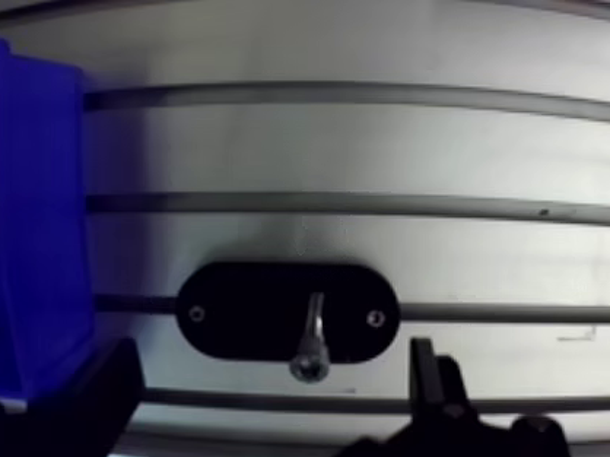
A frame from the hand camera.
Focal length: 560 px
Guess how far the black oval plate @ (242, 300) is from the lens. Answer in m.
0.249 m

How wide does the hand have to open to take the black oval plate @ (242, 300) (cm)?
4.4 cm

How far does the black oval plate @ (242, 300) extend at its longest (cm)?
10.3 cm

